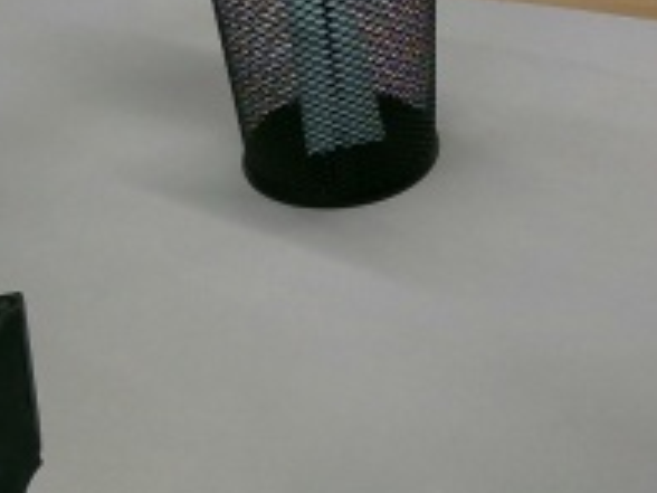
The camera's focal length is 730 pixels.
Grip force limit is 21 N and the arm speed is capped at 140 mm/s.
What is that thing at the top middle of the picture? It is a black mesh holder, like a pen cup, with something pale blue inside.
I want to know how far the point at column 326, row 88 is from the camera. 10.0 inches
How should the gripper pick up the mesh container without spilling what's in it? Grip its sides gently and keep it upright.
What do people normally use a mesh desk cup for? It normally keeps pens, pencils and other small desk items tidy.
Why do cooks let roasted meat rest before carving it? Resting helps the meat hold on to its juices when it is cut.
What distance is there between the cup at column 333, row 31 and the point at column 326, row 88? 0.8 inches
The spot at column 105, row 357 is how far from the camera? 9.1 inches
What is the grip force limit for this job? 21 N
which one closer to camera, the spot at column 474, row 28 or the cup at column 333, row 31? The cup at column 333, row 31
